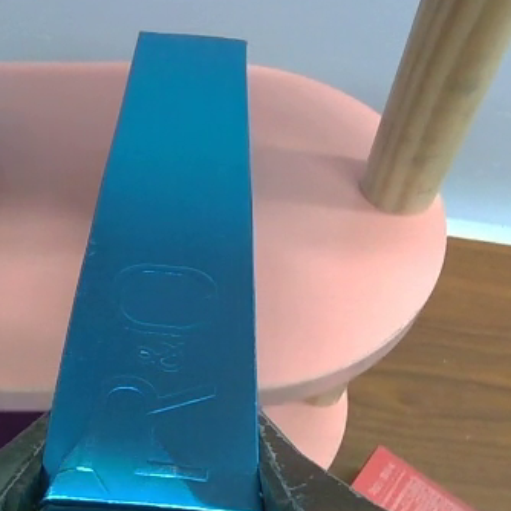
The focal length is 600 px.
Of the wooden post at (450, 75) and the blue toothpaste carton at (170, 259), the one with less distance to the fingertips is the blue toothpaste carton.
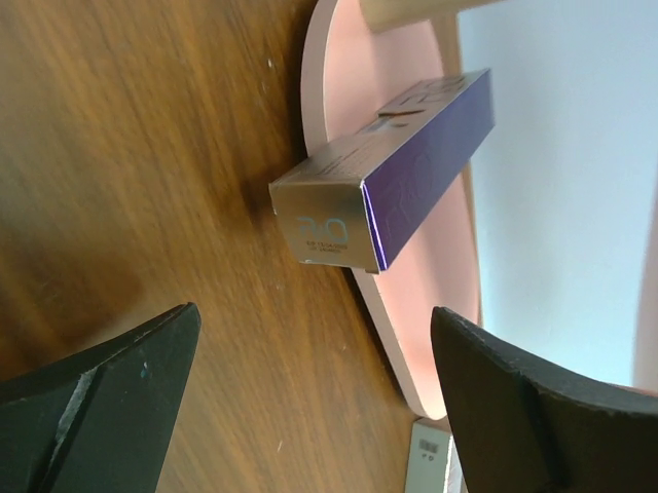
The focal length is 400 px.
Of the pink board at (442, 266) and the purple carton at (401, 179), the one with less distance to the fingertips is the purple carton.
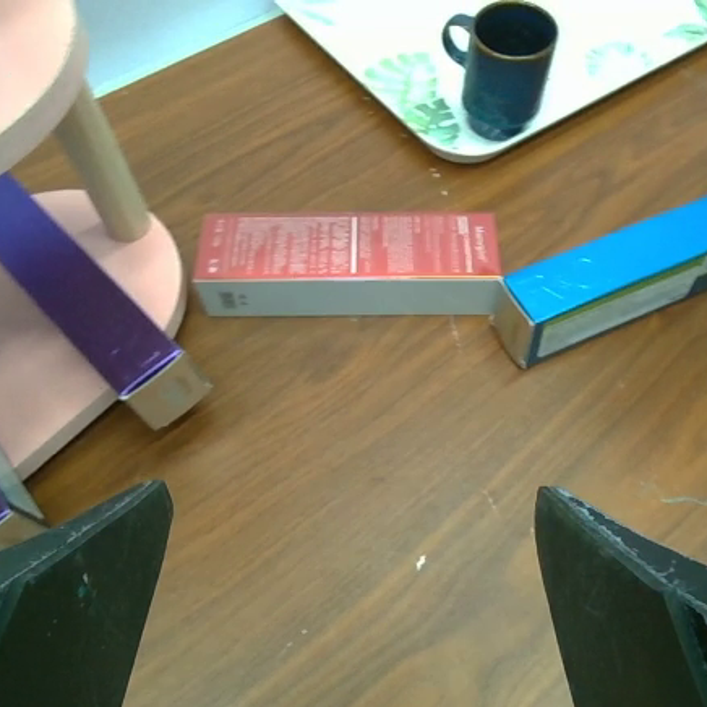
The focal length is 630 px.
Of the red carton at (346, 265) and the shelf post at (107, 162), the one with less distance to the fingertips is the red carton.
